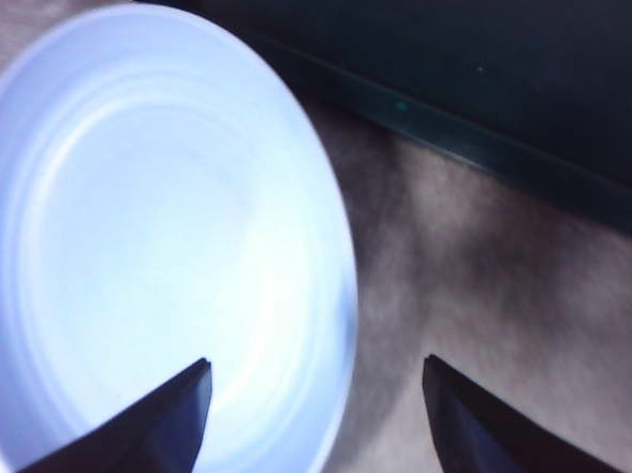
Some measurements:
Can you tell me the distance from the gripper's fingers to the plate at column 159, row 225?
10 cm
